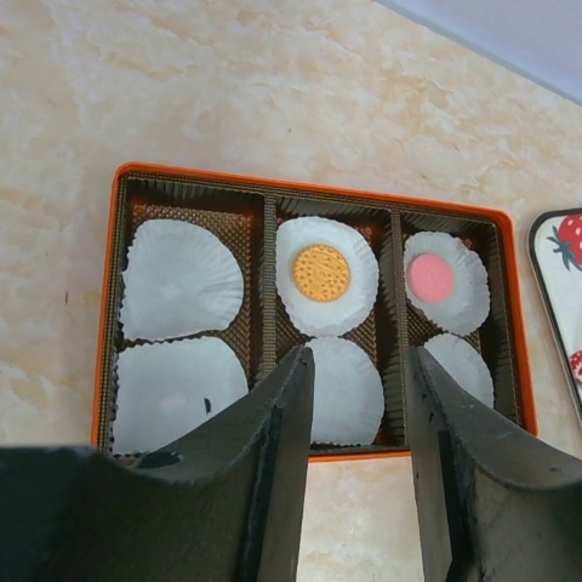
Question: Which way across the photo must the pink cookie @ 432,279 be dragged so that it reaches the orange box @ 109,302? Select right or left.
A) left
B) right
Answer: A) left

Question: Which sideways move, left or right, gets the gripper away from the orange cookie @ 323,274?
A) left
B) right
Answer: B) right

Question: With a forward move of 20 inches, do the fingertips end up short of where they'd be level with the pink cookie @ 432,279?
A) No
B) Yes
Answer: A) No

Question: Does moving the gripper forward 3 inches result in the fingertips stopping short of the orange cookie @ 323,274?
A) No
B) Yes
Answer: B) Yes

